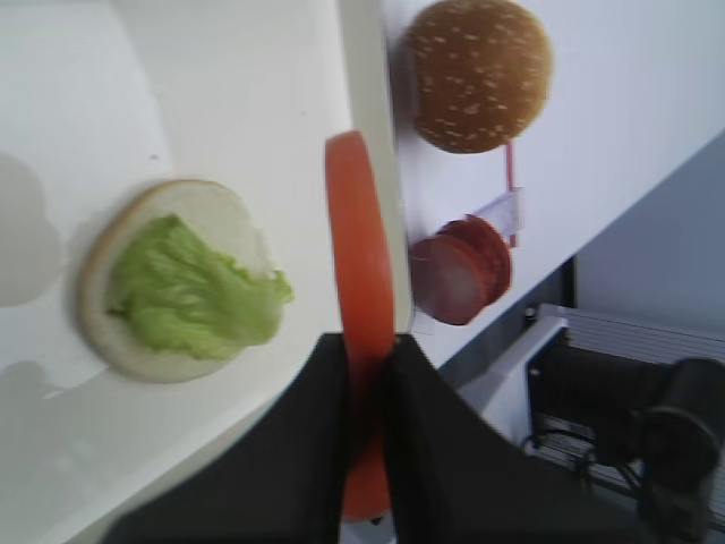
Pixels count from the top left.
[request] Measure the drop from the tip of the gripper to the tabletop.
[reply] 16.0 cm
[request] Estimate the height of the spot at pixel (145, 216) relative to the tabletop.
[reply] 1.8 cm
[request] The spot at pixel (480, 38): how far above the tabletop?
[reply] 6.8 cm
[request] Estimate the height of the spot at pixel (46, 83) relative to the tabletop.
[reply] 0.0 cm
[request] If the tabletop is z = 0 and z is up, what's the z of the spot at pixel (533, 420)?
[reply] 3.0 cm
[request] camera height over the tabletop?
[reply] 23.6 cm
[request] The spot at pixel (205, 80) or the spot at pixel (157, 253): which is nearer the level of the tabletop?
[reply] the spot at pixel (205, 80)
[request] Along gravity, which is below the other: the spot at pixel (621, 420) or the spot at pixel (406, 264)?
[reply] the spot at pixel (406, 264)
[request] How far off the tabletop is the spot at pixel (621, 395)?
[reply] 10.2 cm
